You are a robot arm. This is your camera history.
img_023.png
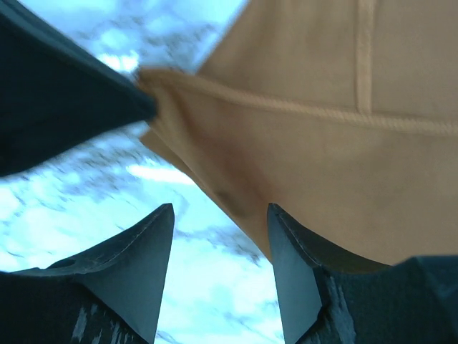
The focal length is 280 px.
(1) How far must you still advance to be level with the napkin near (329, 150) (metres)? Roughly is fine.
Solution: 0.06 meters
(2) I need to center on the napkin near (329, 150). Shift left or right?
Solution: right
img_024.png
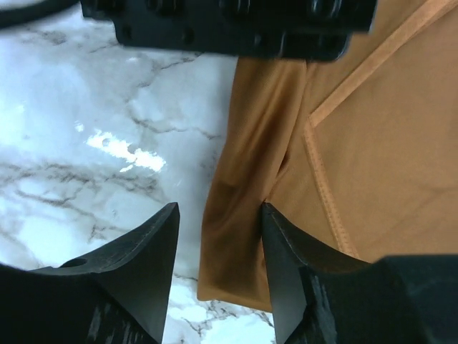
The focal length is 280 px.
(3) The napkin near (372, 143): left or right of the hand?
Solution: right
